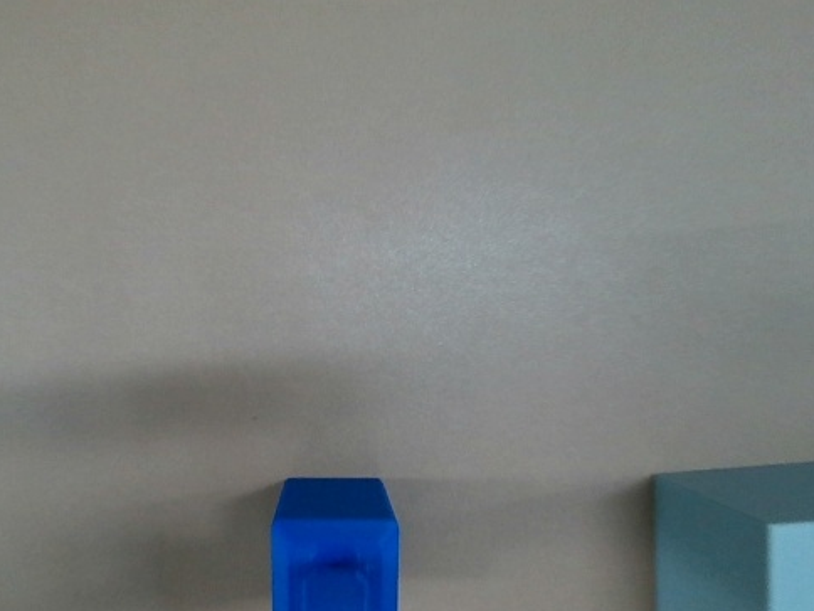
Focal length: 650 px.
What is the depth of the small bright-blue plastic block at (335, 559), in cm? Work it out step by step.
Real size ≈ 4.6 cm
Endpoints: (271, 559), (399, 559)
Size in the image = 399 − 271 = 128 px
Distance = focal length × real size / size in the image = 650 × 4.6 / 128 = 23.4 cm
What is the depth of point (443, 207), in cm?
28.9
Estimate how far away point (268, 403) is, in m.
0.300
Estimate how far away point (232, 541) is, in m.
0.307
